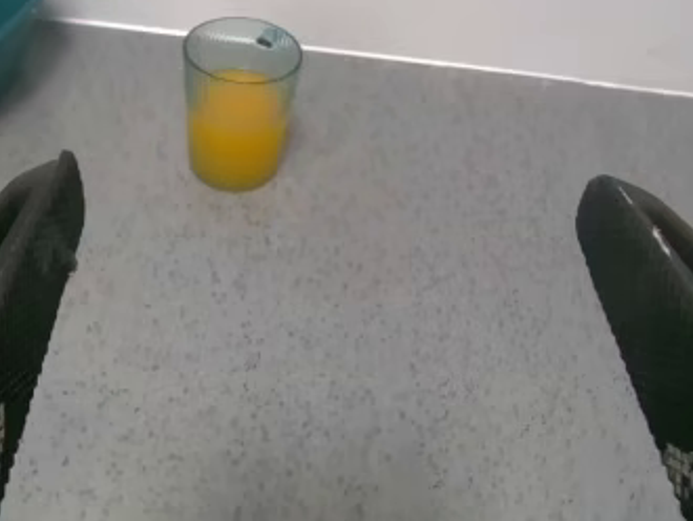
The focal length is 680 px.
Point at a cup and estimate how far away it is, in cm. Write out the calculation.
Position in the image: (242, 55)
Edge pixels: (242, 17), (242, 190)
Size in pixels = 190 - 17 = 173 px
Physical size ~ 13.1 cm
Depth = focal length * physical size / size in pixels = 680 * 13.1 / 173 = 51.5 cm
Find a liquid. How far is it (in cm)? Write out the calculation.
Position in the image: (238, 110)
Edge pixels: (190, 130), (286, 130)
Size in pixels = 286 - 190 = 96 px
Physical size ~ 7.1 cm
Depth = focal length * physical size / size in pixels = 680 * 7.1 / 96 = 50.3 cm
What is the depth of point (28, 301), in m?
0.096
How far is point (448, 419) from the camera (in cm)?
41.6
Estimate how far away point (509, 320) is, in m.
0.474
